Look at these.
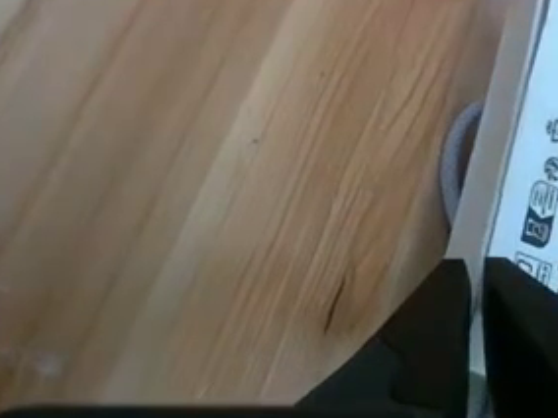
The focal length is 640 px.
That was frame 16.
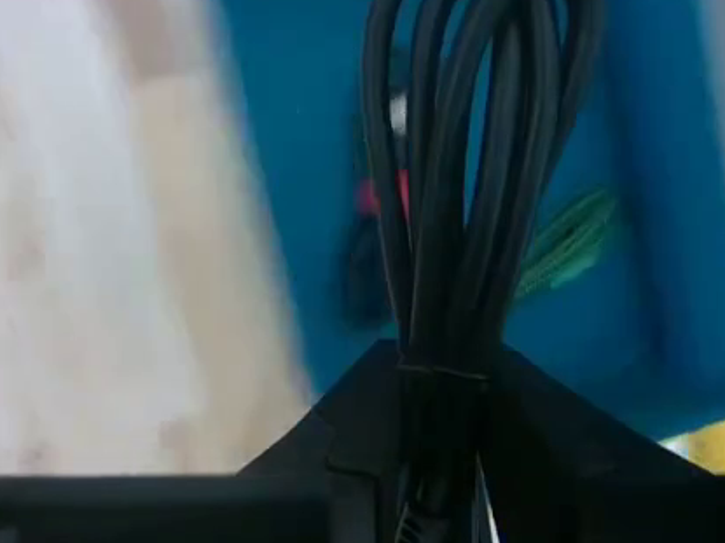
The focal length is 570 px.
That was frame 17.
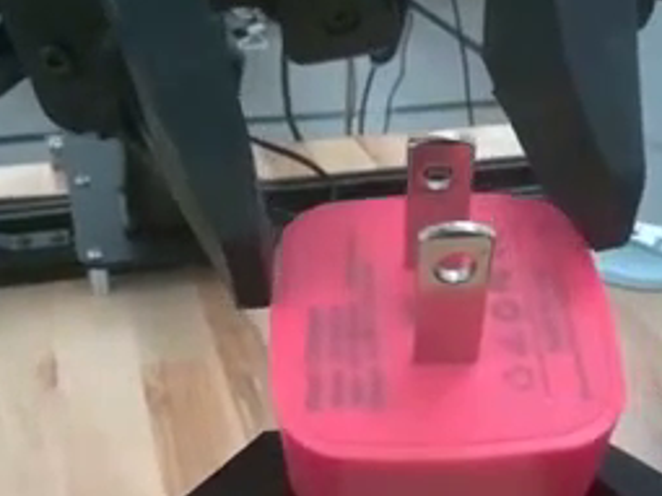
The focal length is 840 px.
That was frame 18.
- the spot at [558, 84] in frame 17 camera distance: 8.6cm
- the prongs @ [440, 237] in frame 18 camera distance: 7.4cm
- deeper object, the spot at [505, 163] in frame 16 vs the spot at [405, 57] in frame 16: the spot at [405, 57] in frame 16
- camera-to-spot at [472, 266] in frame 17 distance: 9.0cm
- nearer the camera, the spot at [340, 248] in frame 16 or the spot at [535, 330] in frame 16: the spot at [535, 330] in frame 16
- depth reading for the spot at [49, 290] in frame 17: 24.6cm
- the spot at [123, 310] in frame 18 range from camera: 51.6cm
